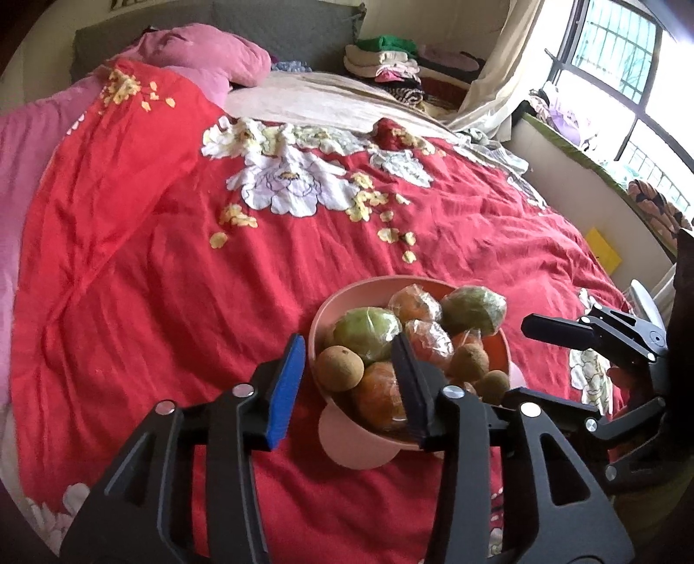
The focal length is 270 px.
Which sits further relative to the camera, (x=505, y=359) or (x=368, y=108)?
(x=368, y=108)

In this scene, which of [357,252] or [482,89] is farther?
[482,89]

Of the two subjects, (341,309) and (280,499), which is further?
(341,309)

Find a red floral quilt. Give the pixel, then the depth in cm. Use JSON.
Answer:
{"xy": [165, 269], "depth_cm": 17.3}

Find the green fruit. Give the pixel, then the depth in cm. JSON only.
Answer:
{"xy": [369, 332], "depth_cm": 15.7}

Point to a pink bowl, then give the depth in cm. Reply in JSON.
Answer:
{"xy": [360, 434], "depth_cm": 12.7}

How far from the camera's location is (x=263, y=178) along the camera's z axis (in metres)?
0.28

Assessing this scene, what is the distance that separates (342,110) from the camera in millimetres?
644

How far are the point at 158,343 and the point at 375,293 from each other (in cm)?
16.4

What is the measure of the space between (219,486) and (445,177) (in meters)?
0.47

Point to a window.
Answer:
(625, 61)

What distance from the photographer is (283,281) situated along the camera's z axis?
7.69 inches

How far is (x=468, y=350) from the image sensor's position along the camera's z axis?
14.5 centimetres

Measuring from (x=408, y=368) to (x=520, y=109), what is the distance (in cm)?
216.4

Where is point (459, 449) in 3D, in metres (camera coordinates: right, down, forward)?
(0.027, 0.042, 0.051)

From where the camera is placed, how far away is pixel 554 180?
4.158ft

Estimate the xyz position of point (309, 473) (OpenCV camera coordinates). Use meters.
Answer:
(-0.021, 0.109, 0.118)

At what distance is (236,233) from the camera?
210 mm

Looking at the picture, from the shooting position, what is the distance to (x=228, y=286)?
6.94 inches

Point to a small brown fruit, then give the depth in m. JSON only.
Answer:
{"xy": [339, 369], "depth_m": 0.136}

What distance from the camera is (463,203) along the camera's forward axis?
13.12 inches

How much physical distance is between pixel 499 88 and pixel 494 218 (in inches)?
59.51
